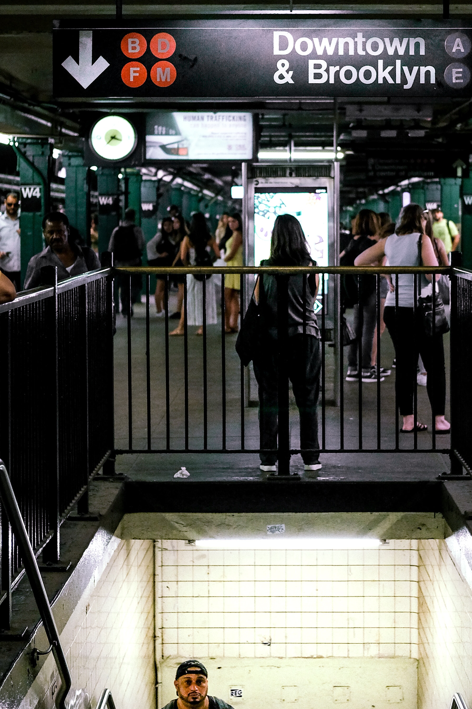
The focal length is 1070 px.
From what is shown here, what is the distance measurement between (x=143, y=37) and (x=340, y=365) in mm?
3512

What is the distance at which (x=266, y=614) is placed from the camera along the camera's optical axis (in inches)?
322

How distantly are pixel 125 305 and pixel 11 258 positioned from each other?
2.53 metres

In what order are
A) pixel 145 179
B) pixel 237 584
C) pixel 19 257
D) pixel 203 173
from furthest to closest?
1. pixel 203 173
2. pixel 145 179
3. pixel 19 257
4. pixel 237 584

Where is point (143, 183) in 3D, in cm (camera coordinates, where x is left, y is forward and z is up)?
(230, 2633, 424)

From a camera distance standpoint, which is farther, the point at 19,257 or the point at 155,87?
the point at 19,257

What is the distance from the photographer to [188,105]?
315 inches

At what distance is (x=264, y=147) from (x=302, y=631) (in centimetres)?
934

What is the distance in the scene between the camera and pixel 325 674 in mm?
8767

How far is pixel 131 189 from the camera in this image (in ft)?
81.4

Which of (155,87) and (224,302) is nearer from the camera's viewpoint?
(155,87)

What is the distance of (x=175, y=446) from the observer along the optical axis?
816cm

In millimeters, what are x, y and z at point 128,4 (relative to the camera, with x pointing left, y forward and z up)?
(968, 9388, 3133)

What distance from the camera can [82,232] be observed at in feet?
64.7

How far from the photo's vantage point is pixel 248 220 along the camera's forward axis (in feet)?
33.0

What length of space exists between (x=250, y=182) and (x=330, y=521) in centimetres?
414

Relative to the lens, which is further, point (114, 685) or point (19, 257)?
point (19, 257)

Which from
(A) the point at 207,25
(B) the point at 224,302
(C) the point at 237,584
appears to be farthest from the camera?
(B) the point at 224,302

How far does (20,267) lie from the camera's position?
1620 centimetres

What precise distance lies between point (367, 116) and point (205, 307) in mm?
4349

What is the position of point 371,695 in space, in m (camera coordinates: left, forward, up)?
(-1.11, 8.91, -2.78)

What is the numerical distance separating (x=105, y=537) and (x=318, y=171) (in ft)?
35.4

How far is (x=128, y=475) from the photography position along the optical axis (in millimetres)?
7184
